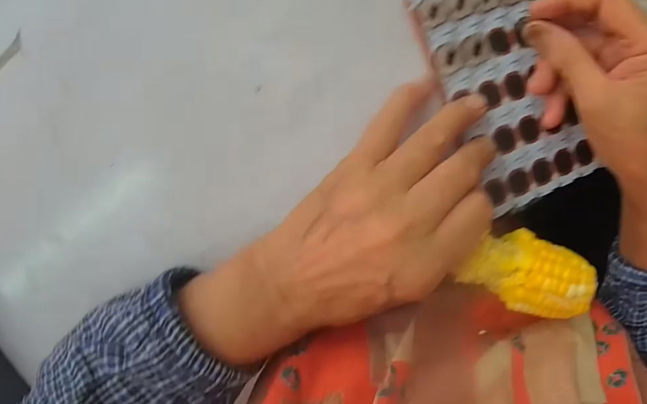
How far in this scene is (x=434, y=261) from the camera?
0.18 meters

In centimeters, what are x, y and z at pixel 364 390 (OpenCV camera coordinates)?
(1.8, 10.6, 21.3)

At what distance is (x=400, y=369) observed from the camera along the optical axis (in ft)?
0.68

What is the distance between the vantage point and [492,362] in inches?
8.21

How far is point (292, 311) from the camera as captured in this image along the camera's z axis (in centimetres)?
20.5

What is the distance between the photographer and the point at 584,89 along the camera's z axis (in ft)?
0.58

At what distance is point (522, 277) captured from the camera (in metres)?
0.19

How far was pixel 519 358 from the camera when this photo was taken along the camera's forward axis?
0.687 ft

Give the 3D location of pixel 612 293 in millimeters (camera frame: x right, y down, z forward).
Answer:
(220, 75, 254)

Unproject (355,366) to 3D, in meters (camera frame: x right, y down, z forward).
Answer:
(0.015, 0.096, 0.227)

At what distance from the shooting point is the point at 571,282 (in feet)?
0.61

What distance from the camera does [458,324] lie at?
246 mm
